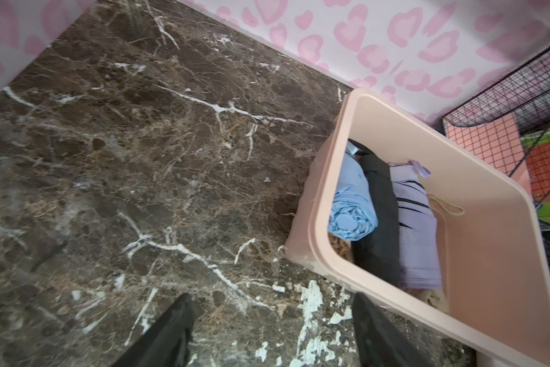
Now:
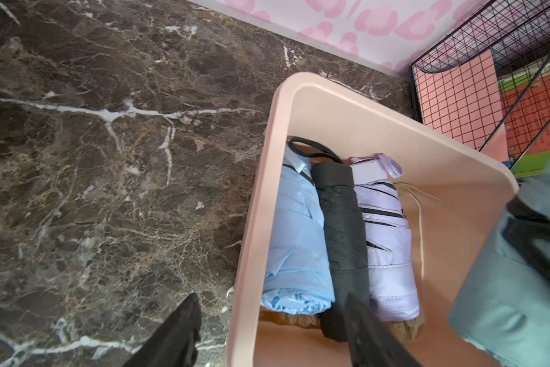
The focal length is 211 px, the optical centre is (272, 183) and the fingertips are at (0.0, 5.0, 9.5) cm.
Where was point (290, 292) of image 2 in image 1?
[349, 204]
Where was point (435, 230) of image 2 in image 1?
[459, 236]
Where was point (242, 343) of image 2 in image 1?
[320, 226]
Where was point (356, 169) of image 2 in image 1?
[393, 169]
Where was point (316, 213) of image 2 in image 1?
[363, 178]
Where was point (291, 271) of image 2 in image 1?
[350, 193]
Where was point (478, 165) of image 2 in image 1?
[495, 180]
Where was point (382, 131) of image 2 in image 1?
[419, 145]
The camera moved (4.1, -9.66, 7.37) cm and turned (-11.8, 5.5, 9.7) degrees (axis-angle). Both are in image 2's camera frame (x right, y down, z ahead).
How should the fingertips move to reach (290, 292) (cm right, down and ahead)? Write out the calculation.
In image 1: (349, 204)
Lens distortion: small
With the camera's turn undone = (349, 204) rotated by (11.8, -5.5, -9.7) degrees = (326, 149)
Disparity in y = 149 - 292 = -143 px
Pixels from centre = 149 - 183 = -34 px
Depth = (focal length · move down - pixels from centre · move ahead) / disparity = (211 · (-9.66) - (-34) · 7.37) / (-143) = (-2038.26 - (-250.58)) / (-143) = -1787.68 / (-143) = 12.5 cm
Right of the camera ≈ 1.1 cm
Down from the camera ≈ 6.0 cm
Offset = (right, down, depth) - fingertips = (1.1, 6.0, 12.5) - (0.0, 5.0, 9.5) = (1.1, 1.0, 3.0) cm
Is that point where the fingertips would close? no
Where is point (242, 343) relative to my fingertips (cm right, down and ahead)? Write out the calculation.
In image 1: (320, 226)
Lens distortion: small
With the camera's turn undone = (320, 226) rotated by (11.8, -5.5, -9.7) degrees = (301, 175)
Disparity in y = 175 - 343 = -168 px
Pixels from centre = 175 - 183 = -8 px
Depth = (focal length · move down - pixels from centre · move ahead) / disparity = (211 · (-9.66) - (-8) · 7.37) / (-168) = (-2038.26 - (-58.96)) / (-168) = -1979.3 / (-168) = 11.8 cm
Right of the camera ≈ -1.7 cm
Down from the camera ≈ 8.4 cm
Offset = (right, down, depth) - fingertips = (-1.7, 8.4, 11.8) - (0.0, 5.0, 9.5) = (-1.7, 3.4, 2.3) cm
Is that point where the fingertips would close? no
